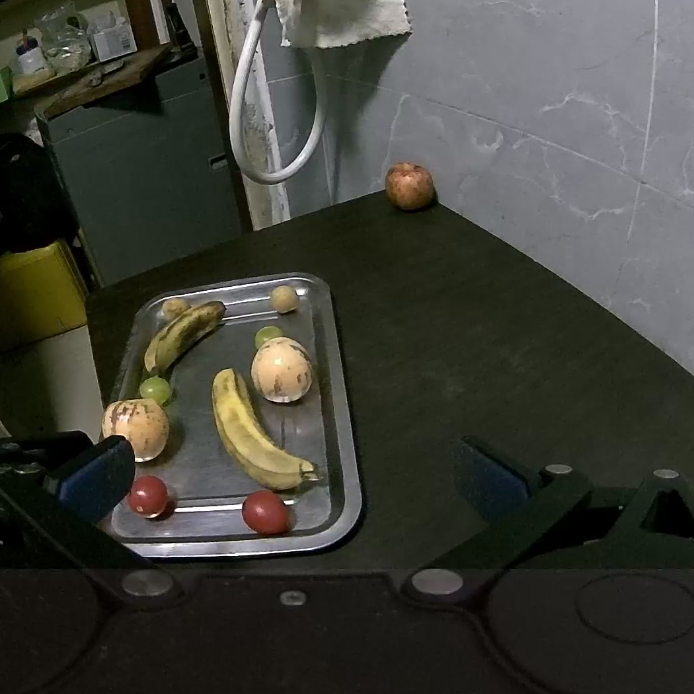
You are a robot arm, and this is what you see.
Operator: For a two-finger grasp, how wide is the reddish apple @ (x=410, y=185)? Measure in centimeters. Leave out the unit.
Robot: 6.6
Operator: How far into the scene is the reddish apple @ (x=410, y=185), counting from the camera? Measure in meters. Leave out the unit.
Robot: 0.618
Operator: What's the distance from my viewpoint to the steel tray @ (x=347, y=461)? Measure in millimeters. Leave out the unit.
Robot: 349
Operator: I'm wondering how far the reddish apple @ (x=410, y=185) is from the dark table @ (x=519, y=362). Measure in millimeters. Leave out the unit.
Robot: 301
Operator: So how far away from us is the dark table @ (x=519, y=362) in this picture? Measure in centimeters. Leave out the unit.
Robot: 41.4
